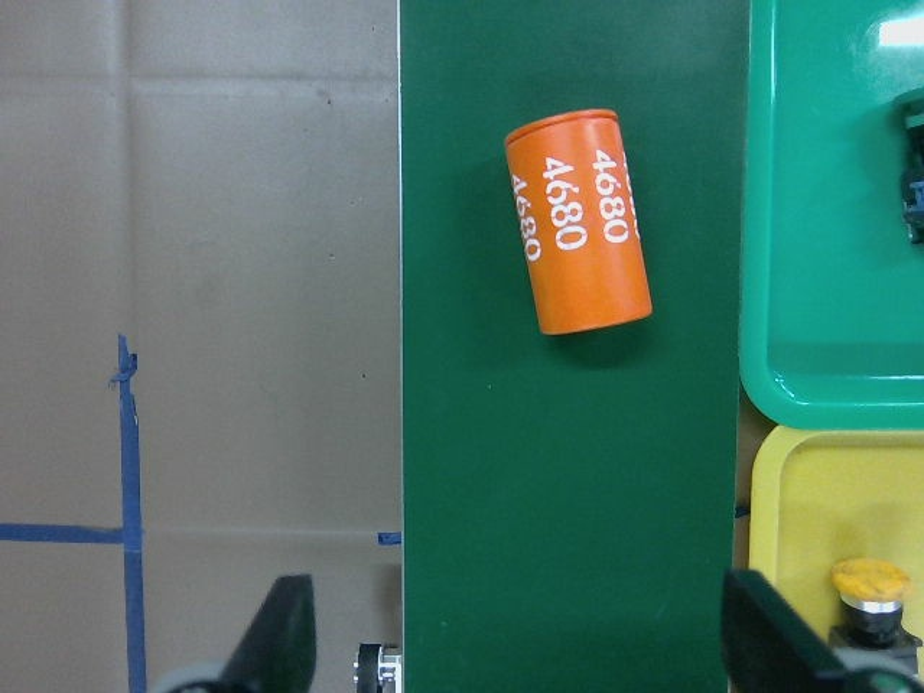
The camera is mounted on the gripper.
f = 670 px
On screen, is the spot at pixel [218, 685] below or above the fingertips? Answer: In the photo, the spot at pixel [218, 685] is below the fingertips.
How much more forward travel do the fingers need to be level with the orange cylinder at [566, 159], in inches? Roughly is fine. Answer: Around 4 inches to go.
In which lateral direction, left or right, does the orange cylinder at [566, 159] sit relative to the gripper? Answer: The answer is right.
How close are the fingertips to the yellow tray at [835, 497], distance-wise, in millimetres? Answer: It's 282 millimetres.
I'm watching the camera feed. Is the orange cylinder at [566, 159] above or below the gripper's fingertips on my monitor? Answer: In the photo, the orange cylinder at [566, 159] is above the gripper's fingertips.
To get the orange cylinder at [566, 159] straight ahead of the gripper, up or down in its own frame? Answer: Go up.
